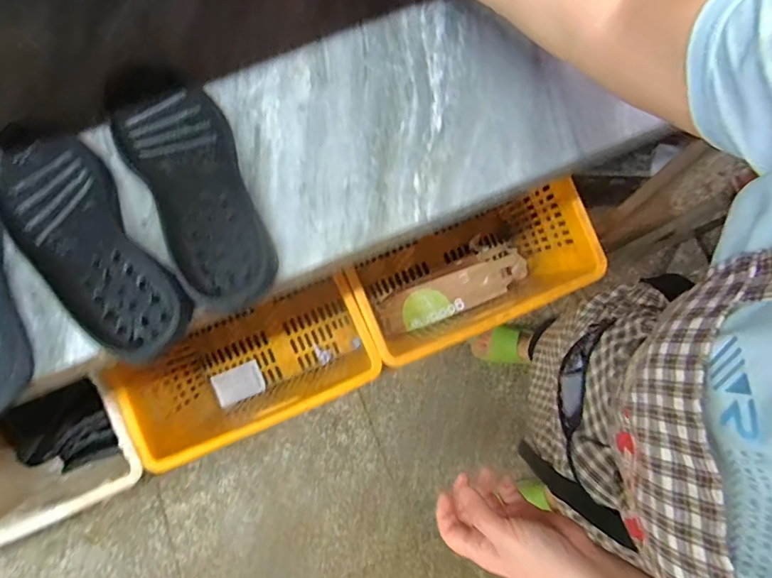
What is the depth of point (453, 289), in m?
1.107
